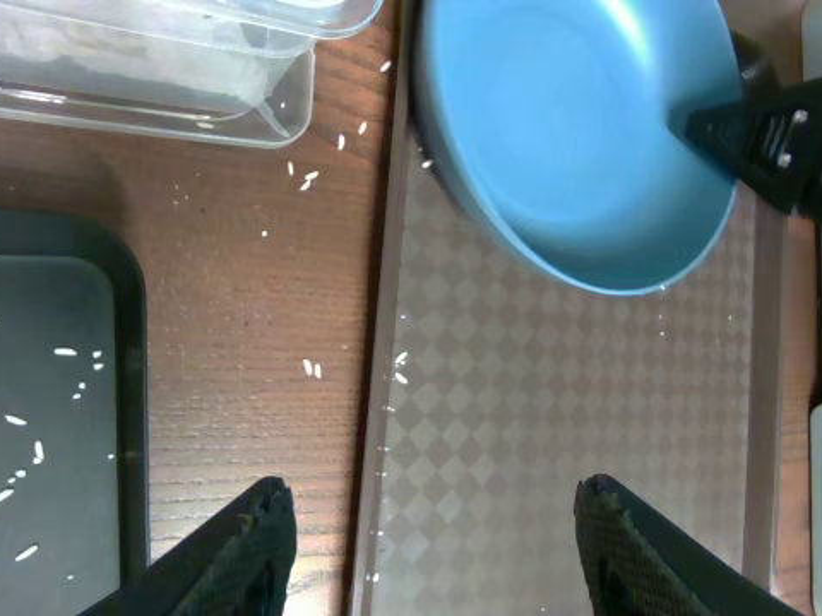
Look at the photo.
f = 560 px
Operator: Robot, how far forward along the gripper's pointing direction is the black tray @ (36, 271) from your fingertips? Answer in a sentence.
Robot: It's 11.1 cm.
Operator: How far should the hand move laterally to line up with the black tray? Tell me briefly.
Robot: 14.0 cm left to line up with the black tray.
